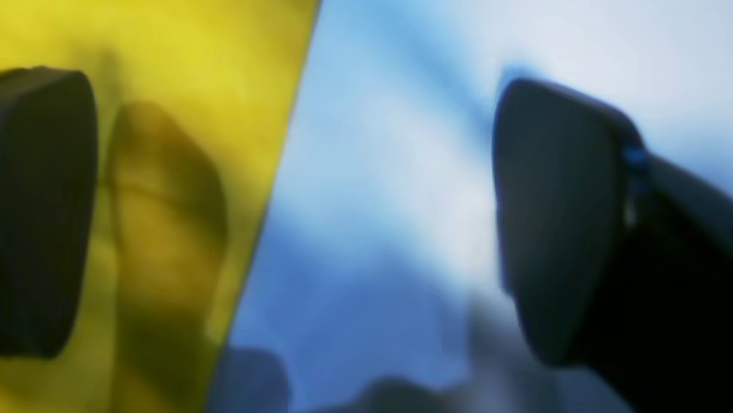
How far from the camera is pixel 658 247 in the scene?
2.88 inches

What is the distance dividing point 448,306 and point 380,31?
5.1 centimetres

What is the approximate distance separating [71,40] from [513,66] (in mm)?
85

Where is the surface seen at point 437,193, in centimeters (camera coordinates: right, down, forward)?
(1.2, -0.2, 12.0)

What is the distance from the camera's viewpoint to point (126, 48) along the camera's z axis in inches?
4.89

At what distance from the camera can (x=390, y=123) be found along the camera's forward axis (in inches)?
4.64

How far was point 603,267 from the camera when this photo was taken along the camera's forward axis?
0.08 m

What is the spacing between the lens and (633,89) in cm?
10.9

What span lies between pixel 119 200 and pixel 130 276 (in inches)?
0.63

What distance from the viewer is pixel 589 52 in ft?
0.36

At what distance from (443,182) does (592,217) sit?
4.3 cm

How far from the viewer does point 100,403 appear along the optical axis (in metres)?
0.14

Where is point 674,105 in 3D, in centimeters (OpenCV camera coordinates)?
(4.7, -1.6, 10.8)

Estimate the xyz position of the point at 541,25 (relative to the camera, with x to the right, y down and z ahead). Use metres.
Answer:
(0.028, -0.029, 0.109)

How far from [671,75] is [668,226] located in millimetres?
44

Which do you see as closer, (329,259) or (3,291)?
(3,291)

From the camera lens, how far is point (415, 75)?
116 mm

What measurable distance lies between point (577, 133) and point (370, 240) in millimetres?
51

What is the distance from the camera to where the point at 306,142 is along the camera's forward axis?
0.12m

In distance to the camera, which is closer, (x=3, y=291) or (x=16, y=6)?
(x=3, y=291)

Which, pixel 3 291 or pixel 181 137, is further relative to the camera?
pixel 181 137
